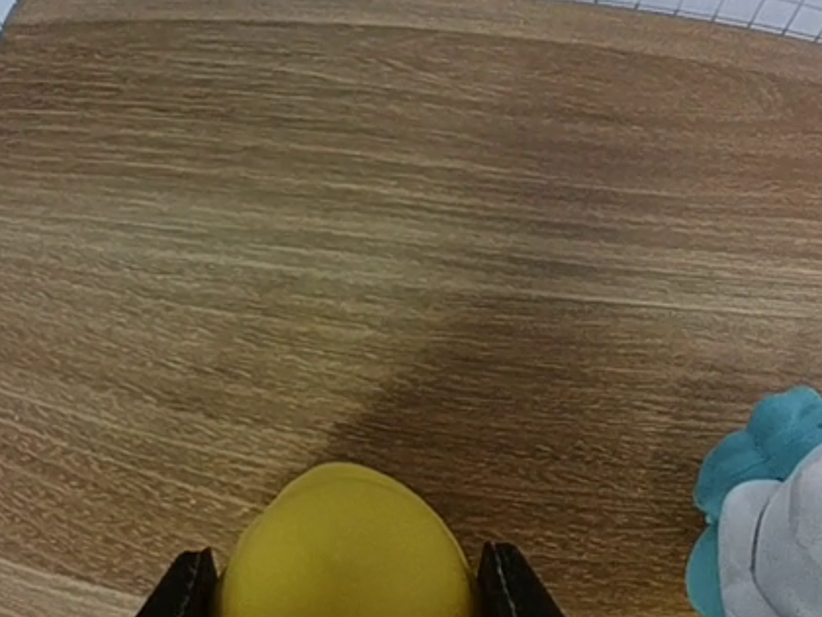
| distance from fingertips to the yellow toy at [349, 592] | 0.025 m. |
